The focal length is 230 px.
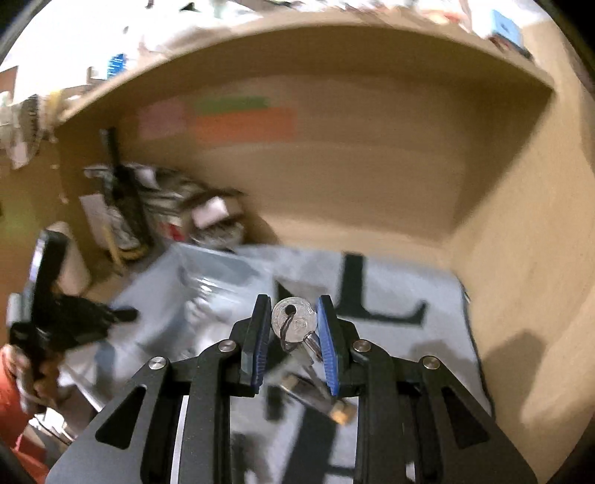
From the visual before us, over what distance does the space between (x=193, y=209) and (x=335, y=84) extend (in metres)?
0.345

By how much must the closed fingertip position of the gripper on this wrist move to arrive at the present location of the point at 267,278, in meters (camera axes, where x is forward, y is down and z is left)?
(0.170, 0.006, 0.034)

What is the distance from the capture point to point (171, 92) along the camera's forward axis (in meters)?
0.357

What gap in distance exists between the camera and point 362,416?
0.171 ft

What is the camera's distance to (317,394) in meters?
0.207

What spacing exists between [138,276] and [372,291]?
417 mm

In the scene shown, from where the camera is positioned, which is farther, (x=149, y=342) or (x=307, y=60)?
(x=307, y=60)

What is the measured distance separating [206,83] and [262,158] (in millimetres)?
197

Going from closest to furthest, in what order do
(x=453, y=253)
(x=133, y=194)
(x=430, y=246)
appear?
(x=133, y=194)
(x=453, y=253)
(x=430, y=246)

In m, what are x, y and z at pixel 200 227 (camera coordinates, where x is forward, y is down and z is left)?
(0.424, -0.037, 0.181)

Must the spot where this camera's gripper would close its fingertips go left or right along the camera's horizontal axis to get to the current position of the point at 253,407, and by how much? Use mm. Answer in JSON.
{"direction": "left", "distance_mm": 43}

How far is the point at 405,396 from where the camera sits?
0.209 feet

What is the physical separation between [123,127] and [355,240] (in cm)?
64.9

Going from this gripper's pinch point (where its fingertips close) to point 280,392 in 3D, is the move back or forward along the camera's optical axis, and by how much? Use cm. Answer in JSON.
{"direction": "forward", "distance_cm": 8.8}

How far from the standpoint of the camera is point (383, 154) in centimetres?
35.2

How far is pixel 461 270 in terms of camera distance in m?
0.316

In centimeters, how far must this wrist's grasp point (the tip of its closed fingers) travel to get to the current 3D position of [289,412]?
15.4

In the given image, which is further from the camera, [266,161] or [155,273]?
[266,161]

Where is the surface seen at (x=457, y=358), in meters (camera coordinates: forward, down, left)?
(0.223, 0.151, -0.223)

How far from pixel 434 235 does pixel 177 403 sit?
47.6cm

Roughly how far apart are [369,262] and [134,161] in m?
0.617

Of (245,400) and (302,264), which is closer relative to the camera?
(245,400)

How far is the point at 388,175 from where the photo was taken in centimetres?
37.0

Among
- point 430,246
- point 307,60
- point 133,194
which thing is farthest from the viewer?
point 430,246

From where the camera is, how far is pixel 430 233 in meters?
0.398

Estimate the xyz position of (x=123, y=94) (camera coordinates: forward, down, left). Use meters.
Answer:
(0.364, -0.390, 0.432)

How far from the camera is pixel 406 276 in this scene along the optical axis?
356mm
